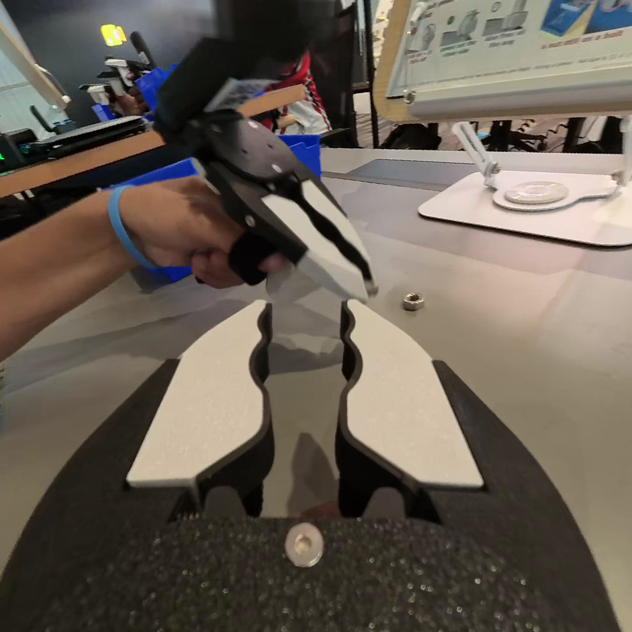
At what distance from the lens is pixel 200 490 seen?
0.06 metres

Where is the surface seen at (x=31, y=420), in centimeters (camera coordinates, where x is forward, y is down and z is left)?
(26.2, 9.0, 24.6)

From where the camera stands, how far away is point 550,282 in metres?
0.27

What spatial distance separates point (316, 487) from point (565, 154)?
582 mm

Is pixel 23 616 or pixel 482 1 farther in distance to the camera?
pixel 482 1

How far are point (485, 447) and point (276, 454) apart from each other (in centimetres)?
15.2

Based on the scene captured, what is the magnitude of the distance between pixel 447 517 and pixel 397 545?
13 mm

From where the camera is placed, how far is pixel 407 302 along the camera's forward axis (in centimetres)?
27.6

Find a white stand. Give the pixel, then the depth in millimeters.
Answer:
(550,203), 361 millimeters

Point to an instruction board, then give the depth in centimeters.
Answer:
(541, 25), 26.1 centimeters

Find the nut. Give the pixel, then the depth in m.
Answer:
(413, 301), 0.287 m

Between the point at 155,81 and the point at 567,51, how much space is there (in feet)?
2.92

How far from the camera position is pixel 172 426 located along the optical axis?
0.07 metres

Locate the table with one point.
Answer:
[541, 358]

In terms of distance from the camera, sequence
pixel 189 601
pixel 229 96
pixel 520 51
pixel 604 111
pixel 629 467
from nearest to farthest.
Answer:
pixel 189 601, pixel 629 467, pixel 229 96, pixel 604 111, pixel 520 51

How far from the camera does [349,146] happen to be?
149.9 cm

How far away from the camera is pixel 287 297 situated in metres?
0.34

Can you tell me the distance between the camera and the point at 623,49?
228mm

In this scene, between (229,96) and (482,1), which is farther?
(482,1)

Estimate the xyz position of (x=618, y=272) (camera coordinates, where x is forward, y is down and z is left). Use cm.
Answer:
(26.6, -3.5, -24.6)

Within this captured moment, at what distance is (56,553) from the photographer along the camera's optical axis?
0.160ft
